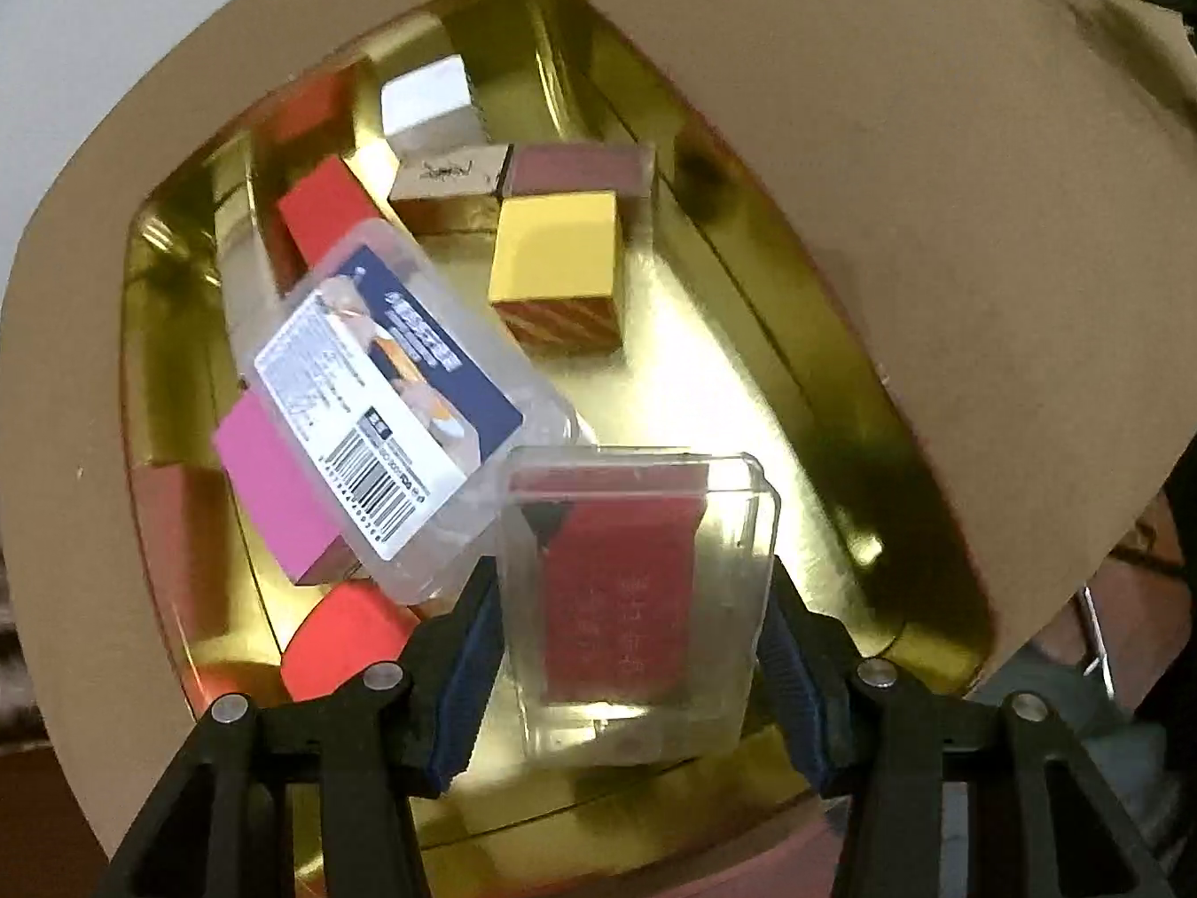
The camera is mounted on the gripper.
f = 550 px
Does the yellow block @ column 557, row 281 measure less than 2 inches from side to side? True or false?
true
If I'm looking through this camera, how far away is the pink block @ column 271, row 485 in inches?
4.8 inches
